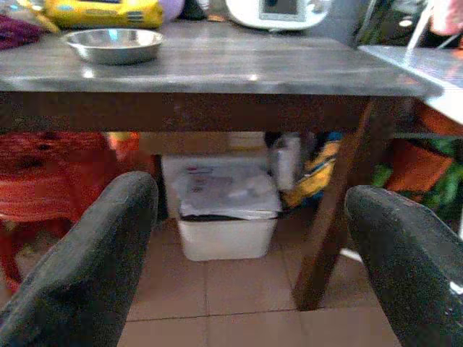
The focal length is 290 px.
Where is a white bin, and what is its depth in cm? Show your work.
Pixel: (222, 238)
Endpoints: (182, 240), (270, 239)
Apparent size = √((270 − 182)² + (240 − 239)²) = 88 px
Real size ≈ 30.1 cm
Depth = focal length × real size / apparent size = 290 × 30.1 / 88 = 99.2 cm
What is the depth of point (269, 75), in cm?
45.3
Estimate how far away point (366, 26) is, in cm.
95.8
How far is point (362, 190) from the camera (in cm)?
9.6
